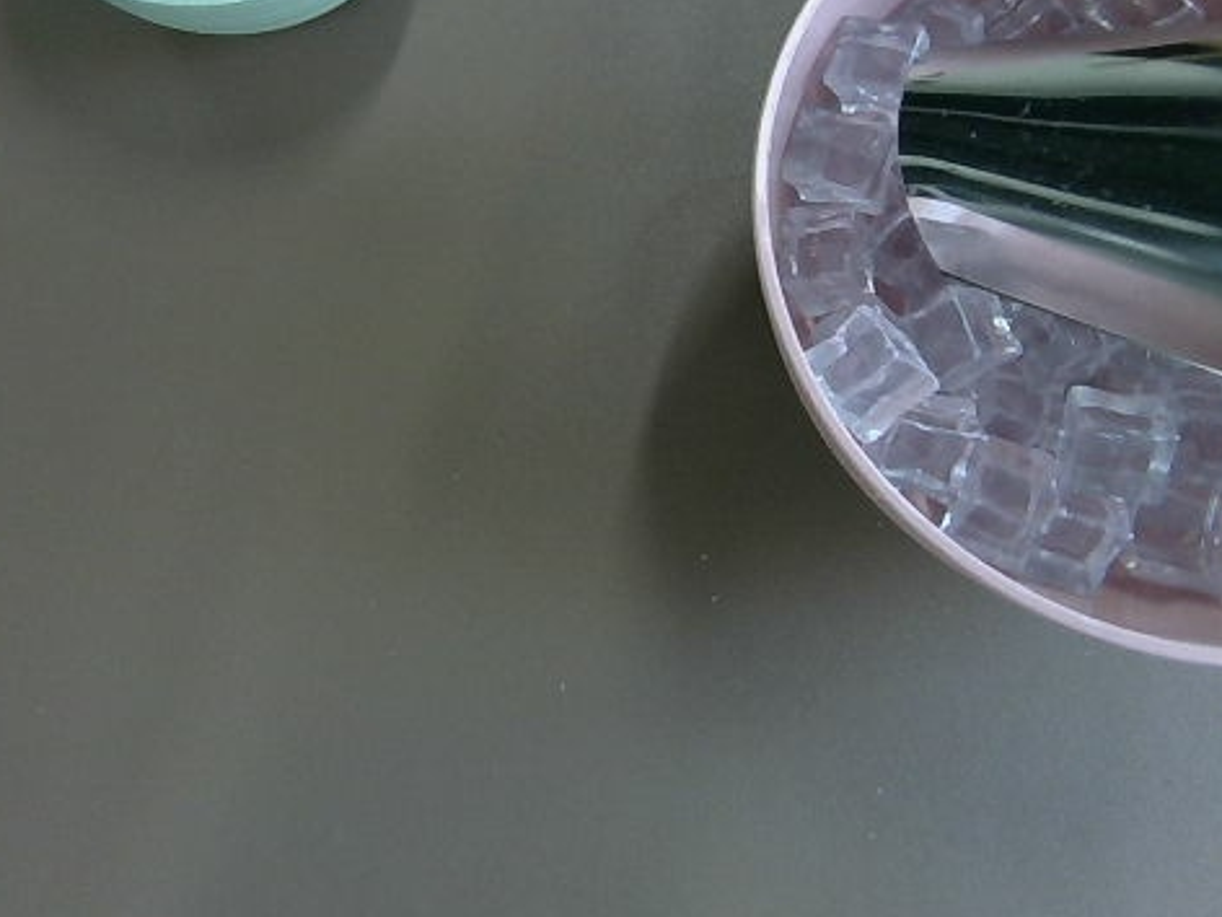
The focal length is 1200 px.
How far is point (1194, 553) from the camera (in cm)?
28.6
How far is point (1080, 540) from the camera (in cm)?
29.4
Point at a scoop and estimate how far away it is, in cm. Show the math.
Position in the image: (1199, 195)
Edge pixels: (1157, 42), (1157, 348)
Span in pixels = 348 - 42 = 306 px
Actual span ≈ 7.4 cm
Distance = focal length * actual span / span in pixels = 1200 * 7.4 / 306 = 29.0 cm
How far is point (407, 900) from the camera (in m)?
0.320
